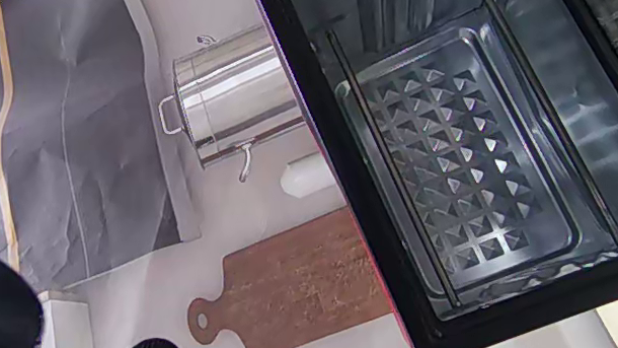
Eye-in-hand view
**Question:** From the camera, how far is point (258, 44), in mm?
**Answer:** 862

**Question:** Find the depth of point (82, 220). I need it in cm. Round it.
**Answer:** 82

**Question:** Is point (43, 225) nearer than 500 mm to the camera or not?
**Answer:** No

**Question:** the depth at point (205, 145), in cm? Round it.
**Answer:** 80

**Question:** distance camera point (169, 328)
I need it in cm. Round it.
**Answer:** 72

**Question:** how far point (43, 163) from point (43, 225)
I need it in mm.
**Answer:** 106

